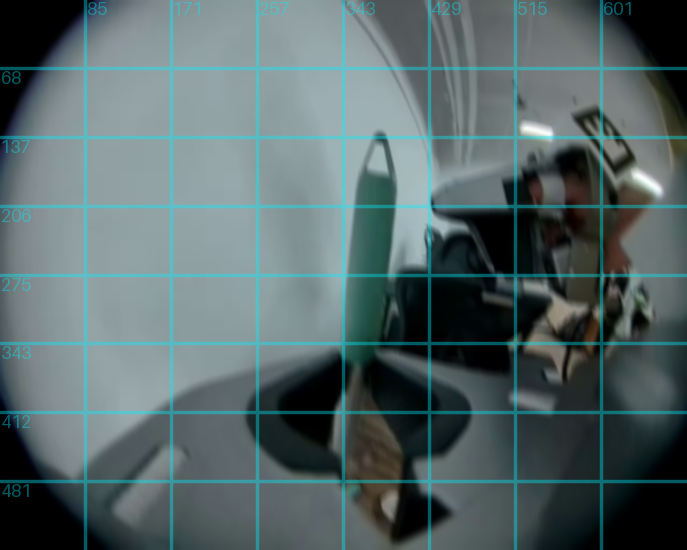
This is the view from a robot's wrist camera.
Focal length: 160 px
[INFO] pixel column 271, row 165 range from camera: 33.7 centimeters
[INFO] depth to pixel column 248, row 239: 34.7 centimeters
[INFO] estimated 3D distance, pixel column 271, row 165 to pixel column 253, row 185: 7.0 centimeters
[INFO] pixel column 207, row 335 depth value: 29.7 centimeters
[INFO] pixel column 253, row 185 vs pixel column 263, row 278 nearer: pixel column 253, row 185
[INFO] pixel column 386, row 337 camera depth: 97.7 centimeters
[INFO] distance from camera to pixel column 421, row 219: 184.1 centimeters
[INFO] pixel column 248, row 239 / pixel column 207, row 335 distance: 25.2 centimeters
